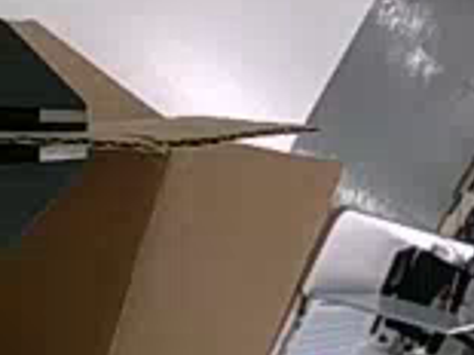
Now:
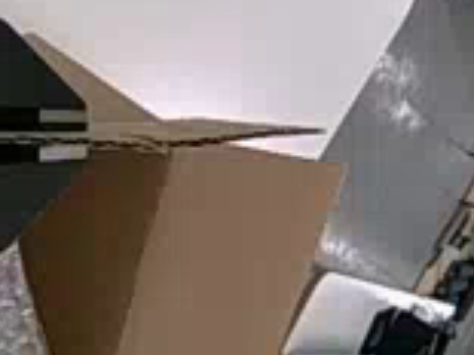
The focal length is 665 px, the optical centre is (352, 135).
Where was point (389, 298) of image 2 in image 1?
[409, 237]
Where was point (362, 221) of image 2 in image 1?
[377, 171]
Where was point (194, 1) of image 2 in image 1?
out of view
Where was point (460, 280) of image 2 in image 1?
out of view
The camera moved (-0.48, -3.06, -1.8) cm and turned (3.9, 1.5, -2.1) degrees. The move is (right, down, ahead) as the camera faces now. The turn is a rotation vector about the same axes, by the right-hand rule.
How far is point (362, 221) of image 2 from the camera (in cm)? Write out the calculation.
Match in image 1: (377, 171)
Lens distortion: small
Without the rotation = (377, 171) rotated by (-3.9, -1.5, 2.1) degrees = (357, 217)
Shift in x = 357 - 362 = -5 px, too small to triangulate
Estimated depth ≈ 322.5 cm
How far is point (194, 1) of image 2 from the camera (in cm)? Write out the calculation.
Match in image 1: out of view, so can't triangulate
Estimated depth ≈ 41.3 cm
